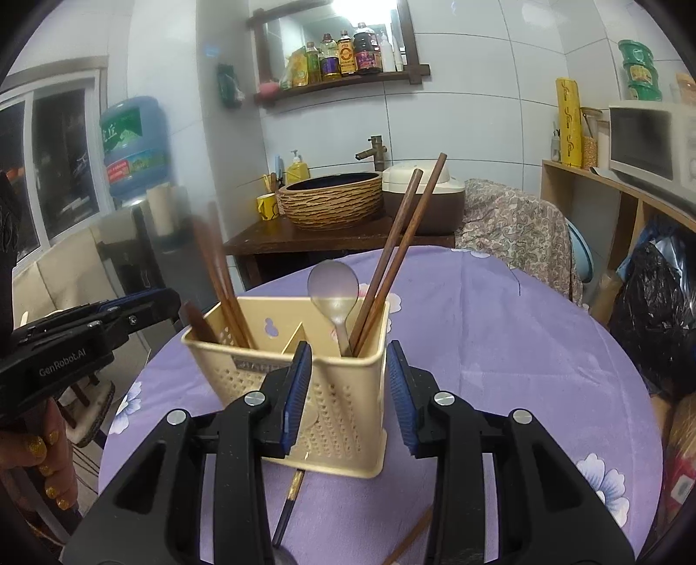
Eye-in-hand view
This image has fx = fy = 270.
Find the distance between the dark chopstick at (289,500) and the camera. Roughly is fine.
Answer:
180 mm, roughly.
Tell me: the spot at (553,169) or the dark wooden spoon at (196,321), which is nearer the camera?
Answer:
The dark wooden spoon at (196,321) is closest.
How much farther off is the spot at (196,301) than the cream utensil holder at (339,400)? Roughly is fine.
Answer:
Roughly 821 mm farther from the camera.
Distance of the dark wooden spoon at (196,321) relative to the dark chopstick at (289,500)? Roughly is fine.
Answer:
It's about 182 mm.
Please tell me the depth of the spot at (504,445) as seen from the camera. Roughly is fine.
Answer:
About 60 mm.
